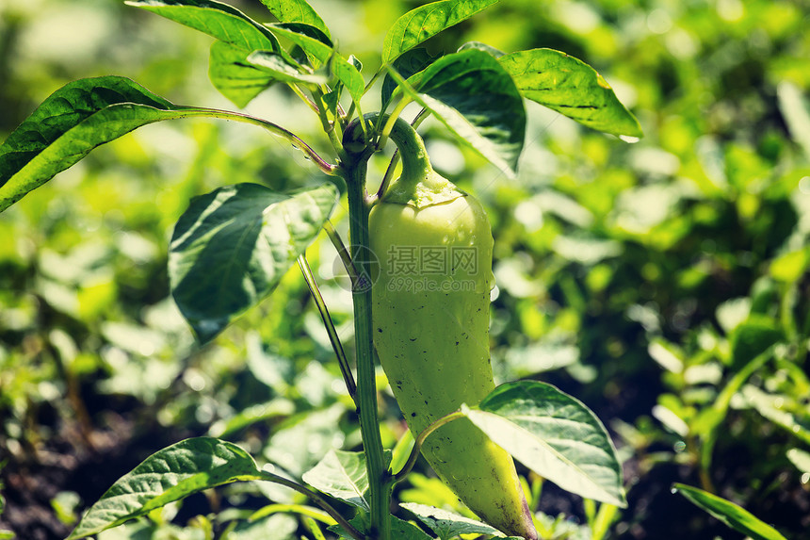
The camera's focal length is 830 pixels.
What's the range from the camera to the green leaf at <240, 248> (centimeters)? It's about 23.7 cm away.
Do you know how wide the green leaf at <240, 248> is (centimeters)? It's about 3.4 cm across.
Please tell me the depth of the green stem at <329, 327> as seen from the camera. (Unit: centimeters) The depth is 29.8 cm.
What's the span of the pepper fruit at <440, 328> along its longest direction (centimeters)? It comes to about 14.4 cm.
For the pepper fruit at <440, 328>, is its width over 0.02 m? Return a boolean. true
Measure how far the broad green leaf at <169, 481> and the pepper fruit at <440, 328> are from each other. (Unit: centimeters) Close to 10.4 cm.
